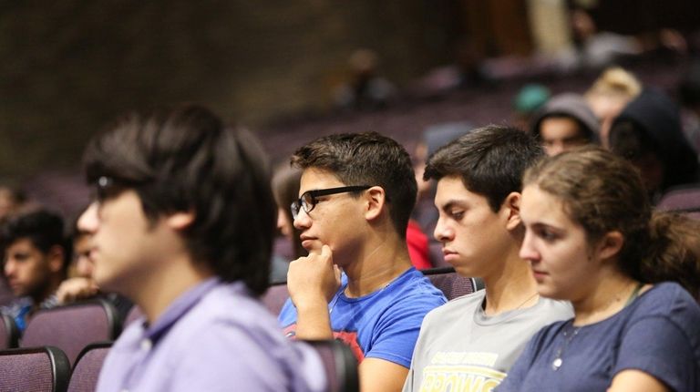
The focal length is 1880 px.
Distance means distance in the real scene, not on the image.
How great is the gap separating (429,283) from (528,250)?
1629mm

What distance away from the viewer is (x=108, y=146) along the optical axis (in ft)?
9.49

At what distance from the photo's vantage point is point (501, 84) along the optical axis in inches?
765

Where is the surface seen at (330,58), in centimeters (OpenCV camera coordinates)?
(-28, -195, 2677)

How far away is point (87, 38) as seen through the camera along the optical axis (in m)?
23.5

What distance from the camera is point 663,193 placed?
25.2 ft

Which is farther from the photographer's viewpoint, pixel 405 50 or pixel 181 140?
pixel 405 50

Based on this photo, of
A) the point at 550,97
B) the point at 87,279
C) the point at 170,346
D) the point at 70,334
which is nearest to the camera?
the point at 170,346

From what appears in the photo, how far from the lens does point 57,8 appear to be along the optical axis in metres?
23.1

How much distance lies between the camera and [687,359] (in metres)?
3.26

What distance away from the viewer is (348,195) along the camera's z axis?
5.21 metres

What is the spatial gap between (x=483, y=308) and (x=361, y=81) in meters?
17.3

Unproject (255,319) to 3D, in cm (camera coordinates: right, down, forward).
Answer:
(-14, 18, 272)

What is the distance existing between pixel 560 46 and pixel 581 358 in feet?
80.1

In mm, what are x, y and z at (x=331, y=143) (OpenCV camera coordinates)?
(-53, -149, 5367)

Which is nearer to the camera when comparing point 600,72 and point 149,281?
point 149,281

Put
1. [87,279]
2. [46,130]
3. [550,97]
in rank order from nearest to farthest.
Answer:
1. [87,279]
2. [550,97]
3. [46,130]

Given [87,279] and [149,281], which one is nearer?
[149,281]

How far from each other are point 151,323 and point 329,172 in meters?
2.34

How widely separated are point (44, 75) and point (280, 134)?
368cm

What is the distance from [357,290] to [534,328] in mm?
1235

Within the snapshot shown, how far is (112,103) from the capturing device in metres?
23.9

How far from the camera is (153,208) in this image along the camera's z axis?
283 cm
